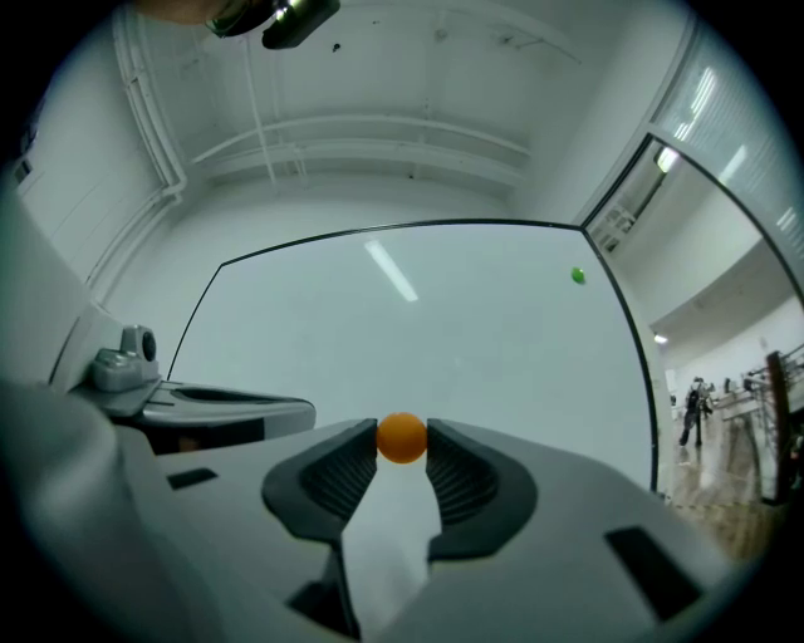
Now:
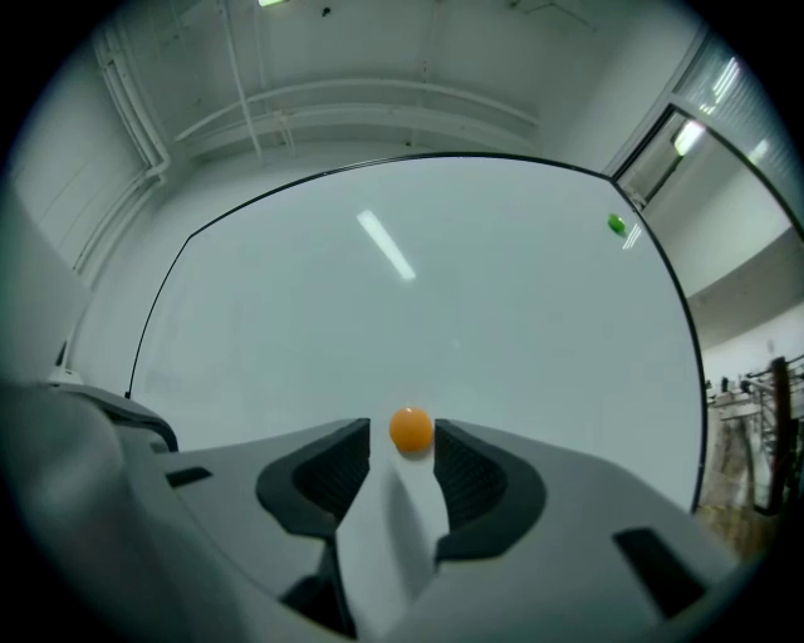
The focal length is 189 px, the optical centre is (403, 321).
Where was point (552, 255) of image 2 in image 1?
[524, 305]
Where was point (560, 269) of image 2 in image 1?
[529, 315]
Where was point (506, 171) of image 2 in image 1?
[498, 236]
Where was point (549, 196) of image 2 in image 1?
[527, 257]
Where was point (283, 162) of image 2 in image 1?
[296, 192]
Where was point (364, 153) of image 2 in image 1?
[372, 186]
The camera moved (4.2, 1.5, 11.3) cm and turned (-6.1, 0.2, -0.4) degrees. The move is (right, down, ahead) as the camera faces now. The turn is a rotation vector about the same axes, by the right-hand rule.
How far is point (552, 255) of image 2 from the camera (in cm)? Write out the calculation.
Match in image 1: (524, 305)
Lens distortion: too large to triangulate
Depth ≈ 15.9 cm
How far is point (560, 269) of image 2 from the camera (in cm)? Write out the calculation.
Match in image 1: (529, 315)
Lens distortion: too large to triangulate
Depth ≈ 15.2 cm
